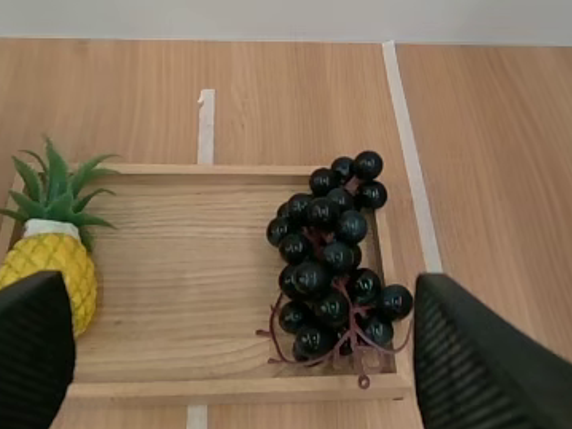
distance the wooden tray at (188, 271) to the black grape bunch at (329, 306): 10.8 cm
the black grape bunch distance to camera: 35.6 cm
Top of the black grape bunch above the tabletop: 6.6 cm
